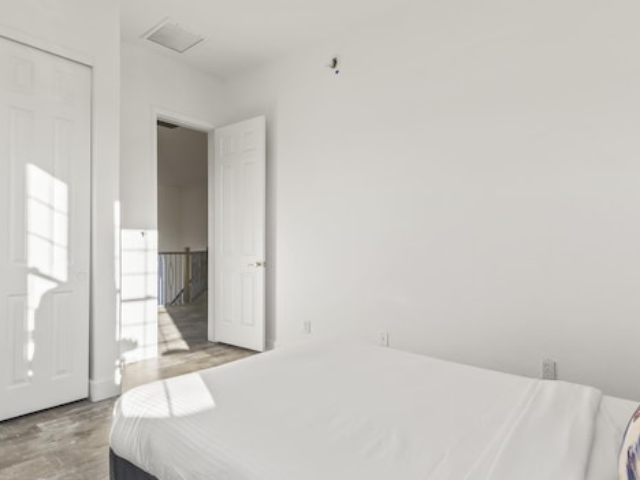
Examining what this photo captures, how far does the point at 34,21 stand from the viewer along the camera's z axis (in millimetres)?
2510

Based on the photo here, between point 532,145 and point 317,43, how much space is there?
219 centimetres

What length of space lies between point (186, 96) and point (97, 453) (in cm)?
354

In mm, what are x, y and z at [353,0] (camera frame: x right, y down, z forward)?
(244, -1901, 3360)

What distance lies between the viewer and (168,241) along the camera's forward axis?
1093 centimetres

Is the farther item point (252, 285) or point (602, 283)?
point (252, 285)

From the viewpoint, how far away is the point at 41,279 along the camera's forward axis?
8.18 feet

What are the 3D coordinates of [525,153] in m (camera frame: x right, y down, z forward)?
(1.39, -0.58, 2.97)

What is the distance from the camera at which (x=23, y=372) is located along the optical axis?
2.39 meters

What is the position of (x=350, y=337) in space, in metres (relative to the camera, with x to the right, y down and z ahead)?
(0.27, 0.90, 3.72)

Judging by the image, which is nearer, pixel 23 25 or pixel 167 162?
pixel 23 25

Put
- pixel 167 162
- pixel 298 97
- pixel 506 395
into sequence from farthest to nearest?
pixel 167 162 → pixel 298 97 → pixel 506 395

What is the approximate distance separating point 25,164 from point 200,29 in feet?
6.59

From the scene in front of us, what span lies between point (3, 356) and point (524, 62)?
3.96 meters

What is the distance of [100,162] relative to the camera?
2.83 metres

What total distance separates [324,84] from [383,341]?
2.45m

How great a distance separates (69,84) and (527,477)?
3290mm

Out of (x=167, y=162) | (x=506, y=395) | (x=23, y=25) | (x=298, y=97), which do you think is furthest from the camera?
(x=167, y=162)

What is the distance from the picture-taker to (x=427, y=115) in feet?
11.1

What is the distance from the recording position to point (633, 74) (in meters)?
2.68

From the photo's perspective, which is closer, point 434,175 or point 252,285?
point 434,175

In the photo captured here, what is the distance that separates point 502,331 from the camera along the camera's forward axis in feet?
9.85

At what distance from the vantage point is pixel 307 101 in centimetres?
406
